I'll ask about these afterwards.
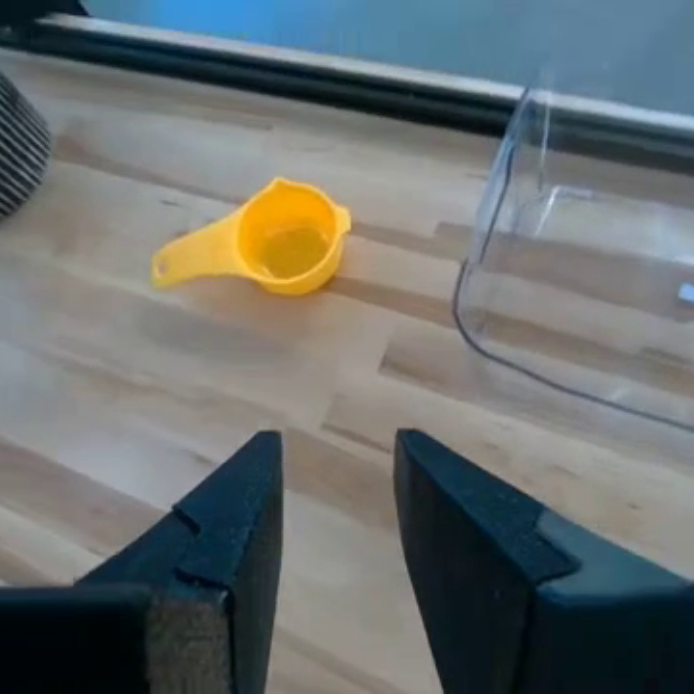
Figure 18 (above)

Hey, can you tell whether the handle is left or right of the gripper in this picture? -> left
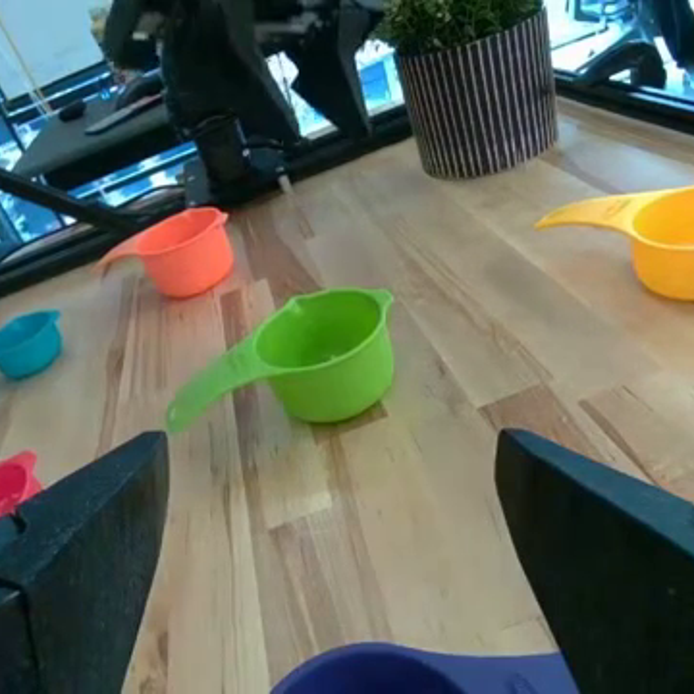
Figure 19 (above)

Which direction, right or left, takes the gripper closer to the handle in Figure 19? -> left
